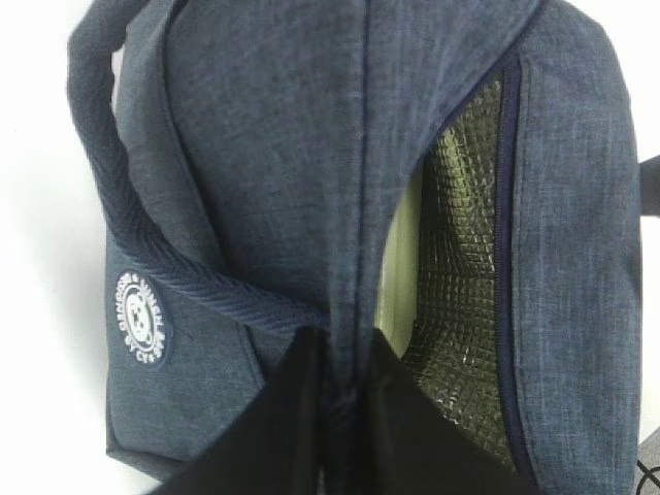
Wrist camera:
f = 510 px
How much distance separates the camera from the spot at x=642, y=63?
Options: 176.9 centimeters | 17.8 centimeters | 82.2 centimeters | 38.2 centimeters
38.2 centimeters
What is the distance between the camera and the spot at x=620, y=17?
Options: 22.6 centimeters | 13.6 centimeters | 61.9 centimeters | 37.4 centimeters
37.4 centimeters
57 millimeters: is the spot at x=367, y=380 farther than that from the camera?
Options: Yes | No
Yes
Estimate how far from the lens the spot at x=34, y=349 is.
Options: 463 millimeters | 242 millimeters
242 millimeters
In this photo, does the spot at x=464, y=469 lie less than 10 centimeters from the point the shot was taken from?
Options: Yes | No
Yes
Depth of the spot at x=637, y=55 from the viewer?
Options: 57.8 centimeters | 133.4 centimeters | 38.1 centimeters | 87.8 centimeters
38.1 centimeters
